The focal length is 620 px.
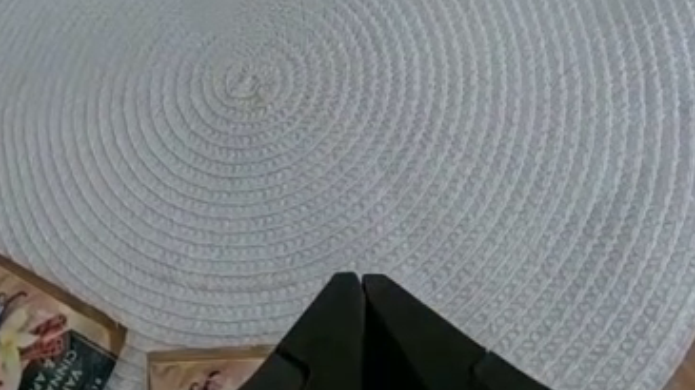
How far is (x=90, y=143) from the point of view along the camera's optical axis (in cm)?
25.4

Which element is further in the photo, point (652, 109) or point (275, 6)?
point (275, 6)

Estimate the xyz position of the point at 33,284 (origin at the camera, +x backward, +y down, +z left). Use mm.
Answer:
(-232, 35, 122)

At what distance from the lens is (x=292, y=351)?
0.074 meters

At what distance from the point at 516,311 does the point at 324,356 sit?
14.9cm

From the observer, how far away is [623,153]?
22.4 centimetres

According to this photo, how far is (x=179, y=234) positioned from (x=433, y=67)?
11.8cm

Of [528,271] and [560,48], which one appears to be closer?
[528,271]

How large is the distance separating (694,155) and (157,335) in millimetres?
200

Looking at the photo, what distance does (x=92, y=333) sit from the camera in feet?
0.726

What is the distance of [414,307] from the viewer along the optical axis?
9.0 centimetres

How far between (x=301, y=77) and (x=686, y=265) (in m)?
0.154

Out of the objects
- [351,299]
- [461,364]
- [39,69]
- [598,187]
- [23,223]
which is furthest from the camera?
[39,69]

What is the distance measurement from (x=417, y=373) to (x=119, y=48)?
24.5cm

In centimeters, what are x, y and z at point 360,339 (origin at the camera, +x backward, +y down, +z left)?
(-7.9, 1.8, -0.2)

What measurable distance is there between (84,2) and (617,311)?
0.259m

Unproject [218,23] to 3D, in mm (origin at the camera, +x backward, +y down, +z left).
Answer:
(-268, -75, 57)

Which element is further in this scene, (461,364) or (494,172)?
(494,172)

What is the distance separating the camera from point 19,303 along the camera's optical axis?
0.751 ft

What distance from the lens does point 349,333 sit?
0.261 ft

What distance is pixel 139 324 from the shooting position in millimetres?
224

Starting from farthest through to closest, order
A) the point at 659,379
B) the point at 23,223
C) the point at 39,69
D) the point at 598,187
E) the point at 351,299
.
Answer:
the point at 39,69 > the point at 23,223 > the point at 598,187 > the point at 659,379 > the point at 351,299

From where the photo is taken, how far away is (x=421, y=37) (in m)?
0.252
